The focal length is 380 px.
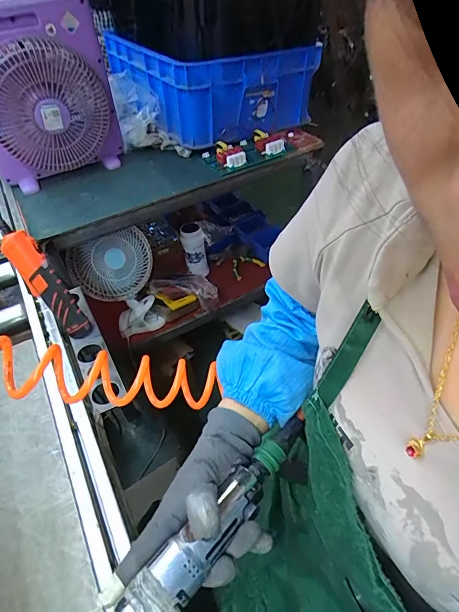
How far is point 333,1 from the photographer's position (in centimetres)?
92.6

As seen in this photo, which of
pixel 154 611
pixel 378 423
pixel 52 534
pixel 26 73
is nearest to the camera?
pixel 378 423

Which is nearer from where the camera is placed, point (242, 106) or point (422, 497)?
point (422, 497)

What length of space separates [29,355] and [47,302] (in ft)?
0.290

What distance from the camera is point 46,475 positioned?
1.489ft

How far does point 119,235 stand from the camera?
0.929 m

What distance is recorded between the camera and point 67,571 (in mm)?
383

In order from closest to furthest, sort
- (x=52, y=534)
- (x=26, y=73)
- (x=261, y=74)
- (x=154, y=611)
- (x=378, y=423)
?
(x=378, y=423), (x=154, y=611), (x=52, y=534), (x=26, y=73), (x=261, y=74)

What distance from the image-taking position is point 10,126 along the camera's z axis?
2.607 feet

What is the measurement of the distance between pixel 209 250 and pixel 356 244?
106.2cm

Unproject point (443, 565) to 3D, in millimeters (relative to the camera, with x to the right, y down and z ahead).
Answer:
(116, 140, 204)

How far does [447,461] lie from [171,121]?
3.329 ft

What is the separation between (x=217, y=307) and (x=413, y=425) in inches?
37.98

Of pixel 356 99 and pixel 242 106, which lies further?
pixel 356 99

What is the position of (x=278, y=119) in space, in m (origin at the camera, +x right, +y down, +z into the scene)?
(0.136, -0.515, 1.044)

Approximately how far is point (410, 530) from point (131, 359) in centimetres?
96.1

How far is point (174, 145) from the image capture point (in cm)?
100.2

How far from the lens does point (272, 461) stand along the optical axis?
0.358 m

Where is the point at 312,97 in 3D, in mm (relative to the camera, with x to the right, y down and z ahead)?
(233, -585, 1059)

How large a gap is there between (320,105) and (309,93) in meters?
0.052

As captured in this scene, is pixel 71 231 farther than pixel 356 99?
No

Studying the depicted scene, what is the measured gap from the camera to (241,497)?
328mm

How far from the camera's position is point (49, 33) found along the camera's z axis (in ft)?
2.614
